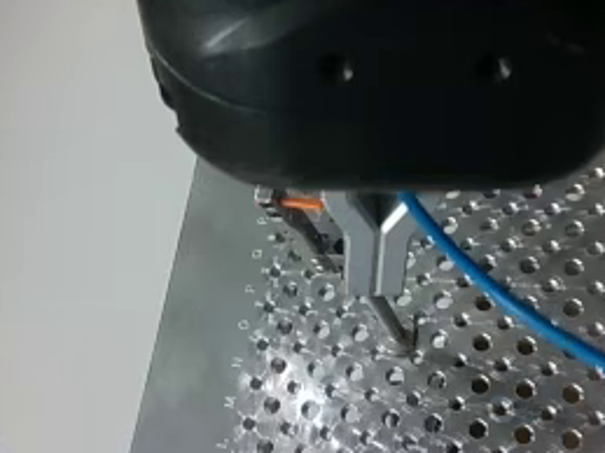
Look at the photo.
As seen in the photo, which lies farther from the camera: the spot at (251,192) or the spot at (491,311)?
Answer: the spot at (251,192)
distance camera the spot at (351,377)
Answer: 13.8 inches
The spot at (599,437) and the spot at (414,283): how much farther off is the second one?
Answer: 2.0 inches
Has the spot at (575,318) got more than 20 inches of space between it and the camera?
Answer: no
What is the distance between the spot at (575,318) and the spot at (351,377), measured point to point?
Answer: 4.3 inches
